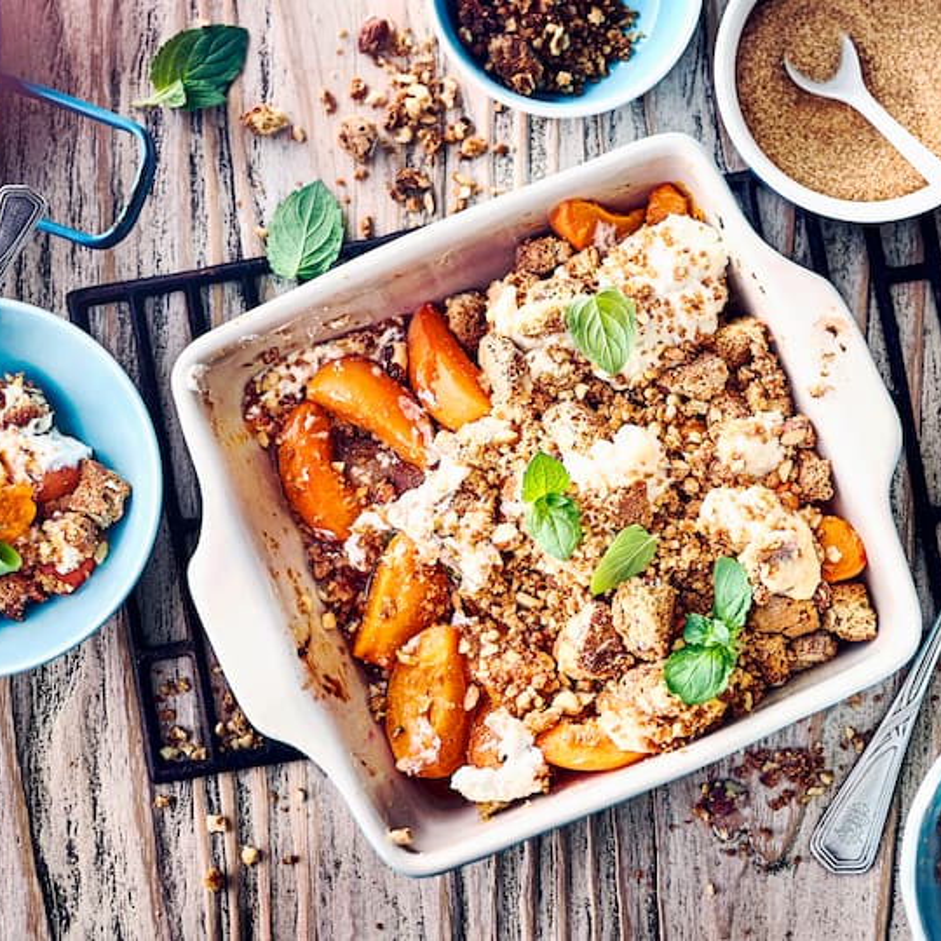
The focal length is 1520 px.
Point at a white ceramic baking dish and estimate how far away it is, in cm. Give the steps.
Pixel: (270, 542)
Opposite edges: (208, 631), (861, 344)
Span in the image = √((861 − 208)² + (631 − 344)²) = 713 px
Real span ≈ 24.9 cm
Distance = focal length × real span ÷ span in the image = 1520 × 24.9 ÷ 713 = 53.1 cm
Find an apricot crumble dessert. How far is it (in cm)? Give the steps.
Pixel: (563, 504)
Opposite edges: (244, 415), (866, 593)
Span in the image = √((866 − 244)² + (593 − 415)²) = 647 px
Real span ≈ 22.9 cm
Distance = focal length × real span ÷ span in the image = 1520 × 22.9 ÷ 647 = 53.8 cm
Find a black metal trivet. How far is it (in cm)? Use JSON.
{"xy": [816, 251], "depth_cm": 58.1}
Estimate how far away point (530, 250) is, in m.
0.54
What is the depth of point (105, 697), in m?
0.60
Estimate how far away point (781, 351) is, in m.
0.54
